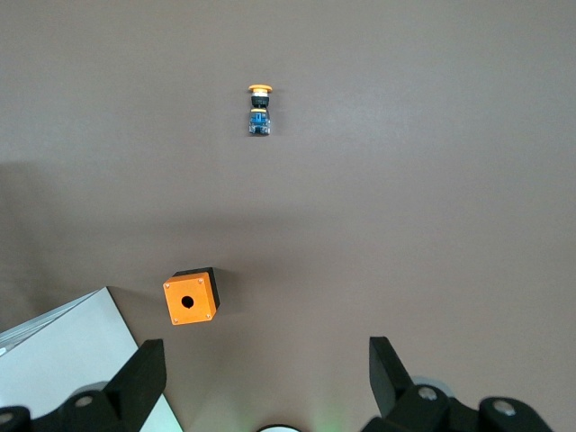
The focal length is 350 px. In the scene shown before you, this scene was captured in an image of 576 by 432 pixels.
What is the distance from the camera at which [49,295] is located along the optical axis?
0.67 m

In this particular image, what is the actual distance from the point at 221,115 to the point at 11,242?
0.47 m

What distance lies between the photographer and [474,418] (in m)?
0.10

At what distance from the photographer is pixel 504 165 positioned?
1.947 feet

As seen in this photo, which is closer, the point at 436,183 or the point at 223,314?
the point at 436,183

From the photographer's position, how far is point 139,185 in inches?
24.64

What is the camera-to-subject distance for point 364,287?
643 millimetres

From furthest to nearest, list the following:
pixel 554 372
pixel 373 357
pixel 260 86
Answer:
1. pixel 554 372
2. pixel 260 86
3. pixel 373 357

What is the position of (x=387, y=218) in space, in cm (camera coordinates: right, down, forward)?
(17.2, 0.1, 61.8)

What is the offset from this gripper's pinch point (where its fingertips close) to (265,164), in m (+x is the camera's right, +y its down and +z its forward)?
(-0.032, -0.153, 0.447)

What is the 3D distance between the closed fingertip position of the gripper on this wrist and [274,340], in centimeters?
53.6

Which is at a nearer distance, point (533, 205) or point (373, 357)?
point (373, 357)

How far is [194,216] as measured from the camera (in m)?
0.63

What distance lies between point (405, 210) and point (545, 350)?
38.3 cm

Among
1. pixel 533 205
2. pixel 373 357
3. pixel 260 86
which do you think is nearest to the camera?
pixel 373 357

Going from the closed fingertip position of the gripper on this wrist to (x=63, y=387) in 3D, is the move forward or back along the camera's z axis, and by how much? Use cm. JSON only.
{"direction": "forward", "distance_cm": 31.6}

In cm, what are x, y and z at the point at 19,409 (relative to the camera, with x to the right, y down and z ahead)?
(-7.7, 5.5, 9.9)

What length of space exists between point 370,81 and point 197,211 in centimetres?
37.5

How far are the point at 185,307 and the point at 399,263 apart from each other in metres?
0.39

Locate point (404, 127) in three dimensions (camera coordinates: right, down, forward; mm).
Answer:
(194, -153, 590)

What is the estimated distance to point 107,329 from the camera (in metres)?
0.61

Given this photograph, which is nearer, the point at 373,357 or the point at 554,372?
the point at 373,357

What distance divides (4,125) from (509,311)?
974 millimetres

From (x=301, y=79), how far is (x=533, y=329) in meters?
0.62

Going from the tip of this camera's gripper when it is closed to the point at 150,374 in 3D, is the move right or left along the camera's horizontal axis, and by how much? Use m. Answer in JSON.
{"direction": "left", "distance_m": 0.043}

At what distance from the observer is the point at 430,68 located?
57.2cm

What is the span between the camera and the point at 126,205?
2.077ft
